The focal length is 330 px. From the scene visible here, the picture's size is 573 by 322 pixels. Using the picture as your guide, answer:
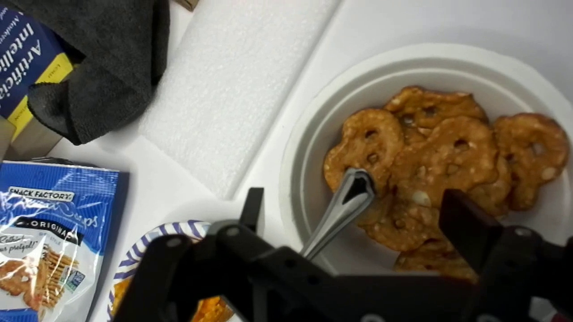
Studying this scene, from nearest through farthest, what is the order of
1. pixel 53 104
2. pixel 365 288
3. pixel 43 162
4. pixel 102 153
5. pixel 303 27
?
pixel 365 288, pixel 303 27, pixel 53 104, pixel 43 162, pixel 102 153

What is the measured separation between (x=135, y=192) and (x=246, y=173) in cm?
12.0

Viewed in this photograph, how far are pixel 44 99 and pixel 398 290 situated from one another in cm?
32.0

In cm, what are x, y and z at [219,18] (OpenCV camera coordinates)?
(-6.0, -12.6, 28.6)

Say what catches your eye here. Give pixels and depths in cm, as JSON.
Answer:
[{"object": "bowl", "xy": [425, 55], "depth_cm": 17.4}, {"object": "spatula", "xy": [335, 218], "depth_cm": 16.8}]

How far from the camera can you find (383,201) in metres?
0.20

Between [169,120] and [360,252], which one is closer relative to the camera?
[360,252]

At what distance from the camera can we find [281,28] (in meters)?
0.26

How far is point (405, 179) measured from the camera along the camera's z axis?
0.19 m

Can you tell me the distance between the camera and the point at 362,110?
0.681ft

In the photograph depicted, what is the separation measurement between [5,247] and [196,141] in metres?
0.22

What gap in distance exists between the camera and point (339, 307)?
0.07 m

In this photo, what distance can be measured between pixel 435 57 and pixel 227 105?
0.17 meters

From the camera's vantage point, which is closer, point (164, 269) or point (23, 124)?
point (164, 269)

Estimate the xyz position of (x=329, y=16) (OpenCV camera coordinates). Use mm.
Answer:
(31, -113, 255)

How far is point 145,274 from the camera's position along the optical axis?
92mm

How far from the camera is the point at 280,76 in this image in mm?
261

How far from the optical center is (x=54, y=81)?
302mm
